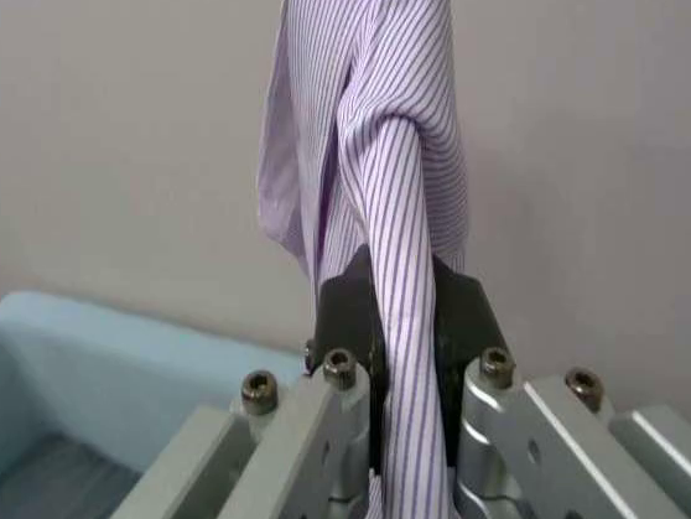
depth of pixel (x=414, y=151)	130mm
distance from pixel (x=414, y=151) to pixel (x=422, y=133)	9mm
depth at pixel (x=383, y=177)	126mm
